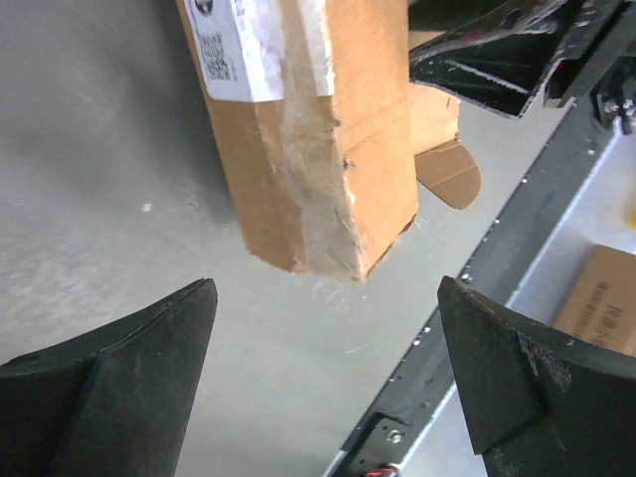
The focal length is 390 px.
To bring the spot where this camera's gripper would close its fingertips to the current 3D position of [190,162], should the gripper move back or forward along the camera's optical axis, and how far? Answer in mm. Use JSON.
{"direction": "forward", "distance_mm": 53}

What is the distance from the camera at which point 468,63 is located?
0.674 feet

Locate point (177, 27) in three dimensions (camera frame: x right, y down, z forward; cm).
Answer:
(-6.8, -9.8, 17.8)

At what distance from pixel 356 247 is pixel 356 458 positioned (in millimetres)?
305

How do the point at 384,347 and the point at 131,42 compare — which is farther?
the point at 384,347

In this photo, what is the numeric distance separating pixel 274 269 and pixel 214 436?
13.1 centimetres

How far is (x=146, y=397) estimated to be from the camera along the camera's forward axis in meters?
0.095

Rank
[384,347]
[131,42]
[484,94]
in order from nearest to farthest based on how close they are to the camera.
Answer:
[131,42] → [484,94] → [384,347]

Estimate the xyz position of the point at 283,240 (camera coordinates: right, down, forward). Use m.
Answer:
(-0.018, 0.001, 0.179)

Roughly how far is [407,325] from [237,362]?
0.176 metres

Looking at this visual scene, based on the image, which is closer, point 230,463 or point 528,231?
point 230,463

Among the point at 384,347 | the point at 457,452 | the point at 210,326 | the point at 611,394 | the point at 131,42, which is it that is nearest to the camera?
the point at 611,394

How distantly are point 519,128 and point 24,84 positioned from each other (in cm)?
37.9

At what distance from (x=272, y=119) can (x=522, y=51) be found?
0.442ft

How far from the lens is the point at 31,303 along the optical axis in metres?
0.181

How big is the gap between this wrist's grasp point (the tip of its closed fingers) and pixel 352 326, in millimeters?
183

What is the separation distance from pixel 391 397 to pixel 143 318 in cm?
34.4

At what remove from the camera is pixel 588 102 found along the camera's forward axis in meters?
0.429

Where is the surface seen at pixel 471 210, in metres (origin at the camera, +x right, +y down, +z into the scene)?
(0.141, -0.028, 0.369)

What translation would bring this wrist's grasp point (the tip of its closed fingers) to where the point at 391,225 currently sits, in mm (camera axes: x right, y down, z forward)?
(32, -26, 40)

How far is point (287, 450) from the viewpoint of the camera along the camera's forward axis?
12.99 inches

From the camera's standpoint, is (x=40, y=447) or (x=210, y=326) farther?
(x=210, y=326)

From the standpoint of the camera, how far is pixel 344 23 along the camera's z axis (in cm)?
13.5

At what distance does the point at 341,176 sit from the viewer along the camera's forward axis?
152mm

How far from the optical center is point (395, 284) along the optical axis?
13.33 inches

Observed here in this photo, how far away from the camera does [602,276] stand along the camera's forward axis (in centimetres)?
54.8

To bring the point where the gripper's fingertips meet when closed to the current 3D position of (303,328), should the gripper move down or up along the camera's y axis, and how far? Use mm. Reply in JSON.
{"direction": "down", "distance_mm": 48}
